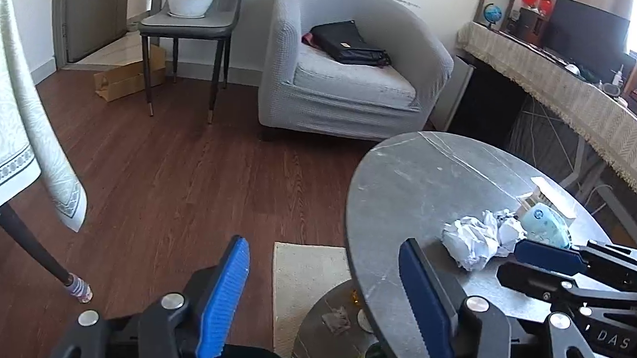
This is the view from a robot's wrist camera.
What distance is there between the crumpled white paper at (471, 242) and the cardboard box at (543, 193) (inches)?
5.7 inches
